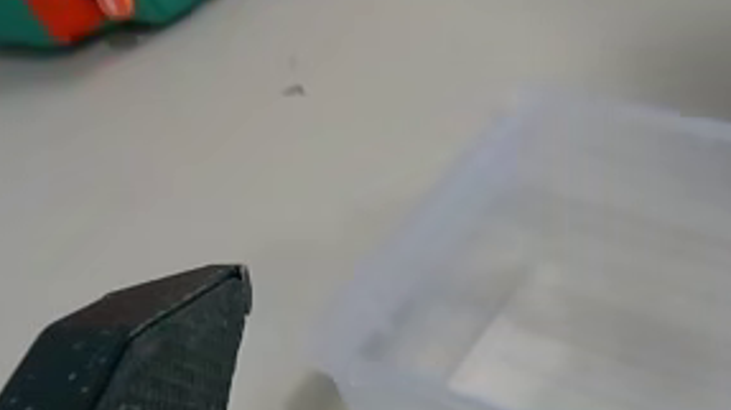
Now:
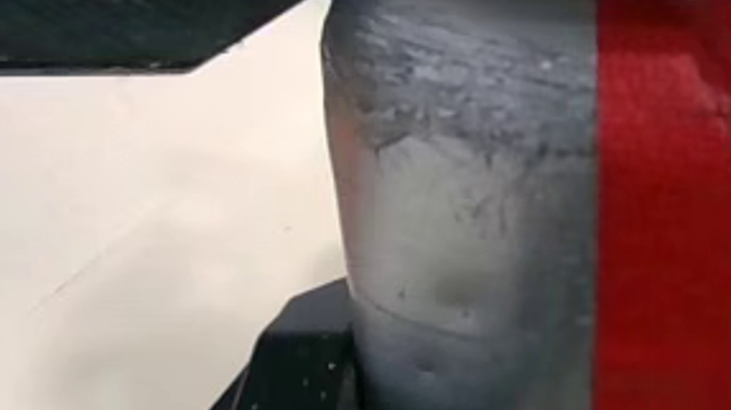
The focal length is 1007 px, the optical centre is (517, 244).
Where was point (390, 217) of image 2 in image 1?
out of view
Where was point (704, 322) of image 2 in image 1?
out of view
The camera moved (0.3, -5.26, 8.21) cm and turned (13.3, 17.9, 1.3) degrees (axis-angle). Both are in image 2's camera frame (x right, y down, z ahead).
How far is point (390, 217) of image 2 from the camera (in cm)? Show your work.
Match in image 1: out of view, so can't triangulate
Depth: about 6.5 cm
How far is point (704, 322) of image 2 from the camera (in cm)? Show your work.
Match in image 1: out of view, so can't triangulate
Depth: about 6.1 cm
